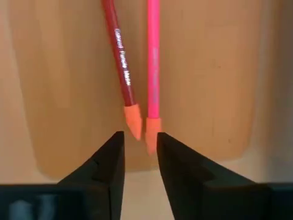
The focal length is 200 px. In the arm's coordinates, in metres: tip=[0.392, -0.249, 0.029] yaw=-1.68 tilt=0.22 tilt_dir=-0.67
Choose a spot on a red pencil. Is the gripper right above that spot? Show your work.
Red pencil: pixel (120, 55)
Where the gripper would land: (131, 127)
Gap right in the picture ≈ -0.007 m
Gap up in the picture ≈ 0.048 m
Picture right, in the arm's axes = (cos(yaw), sin(yaw)) = (cos(-1.68), sin(-1.68)) = (-0.109, -0.994)
Picture up, in the arm's axes = (-sin(yaw), cos(yaw)) = (0.994, -0.109)
Move = gap right · picture right + gap up · picture up = -0.007 · (-0.109, -0.994) + 0.048 · (0.994, -0.109) = (0.048, 0.002) m
New position = tip + move = (0.392, -0.249) + (0.048, 0.002) = (0.440, -0.247) m
Distance to move = √(0.048² + 0.002²) = 0.048 m
Lined up (within 0.02 m)? 0.048 ≥ 0.02, so no
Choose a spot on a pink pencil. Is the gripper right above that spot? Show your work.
Pink pencil: pixel (152, 61)
Where the gripper would land: (131, 127)
Gap right in the picture ≈ 0.015 m
Gap up in the picture ≈ 0.045 m
Picture right, in the arm's axes = (cos(yaw), sin(yaw)) = (cos(-1.68), sin(-1.68)) = (-0.109, -0.994)
Picture up, in the arm's axes = (-sin(yaw), cos(yaw)) = (0.994, -0.109)
Move = gap right · picture right + gap up · picture up = 0.015 · (-0.109, -0.994) + 0.045 · (0.994, -0.109) = (0.043, -0.020) m
New position = tip + move = (0.392, -0.249) + (0.043, -0.020) = (0.435, -0.269) m
Distance to move = √(0.043² + (-0.020)²) = 0.047 m
Lined up (within 0.02 m)? 0.047 ≥ 0.02, so no
